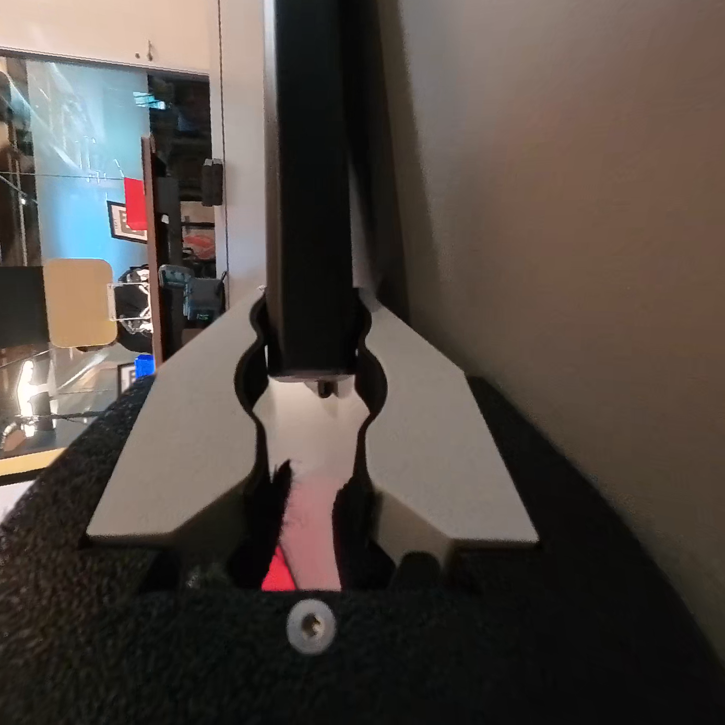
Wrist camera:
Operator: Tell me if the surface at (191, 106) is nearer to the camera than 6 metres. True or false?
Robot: True.
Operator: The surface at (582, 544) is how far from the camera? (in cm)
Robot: About 6.9 centimetres.
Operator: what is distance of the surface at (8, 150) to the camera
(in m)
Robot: About 2.961 metres.
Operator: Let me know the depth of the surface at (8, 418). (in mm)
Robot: About 3337 millimetres.
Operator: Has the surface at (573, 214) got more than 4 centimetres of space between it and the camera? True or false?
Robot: True.
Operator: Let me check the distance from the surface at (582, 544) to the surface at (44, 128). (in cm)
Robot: About 446.4 centimetres.
